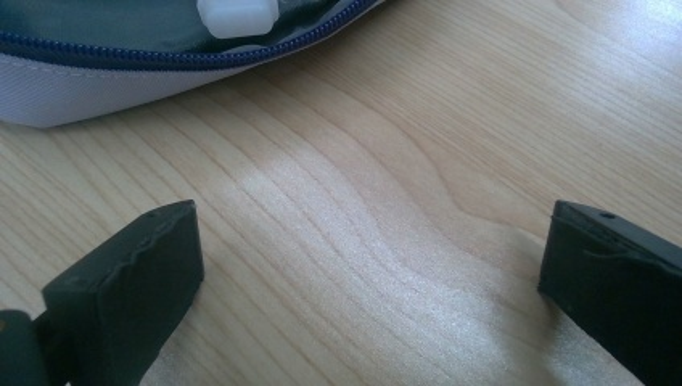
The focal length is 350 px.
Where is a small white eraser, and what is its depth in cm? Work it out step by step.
Position in the image: (234, 18)
Edge pixels: (201, 19), (275, 19)
Span in the image = 275 - 201 = 74 px
True span ≈ 2.3 cm
Distance = focal length × true span / span in the image = 350 × 2.3 / 74 = 10.9 cm
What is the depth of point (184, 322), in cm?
9.0
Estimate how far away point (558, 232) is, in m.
0.08
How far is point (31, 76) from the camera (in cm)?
9.4
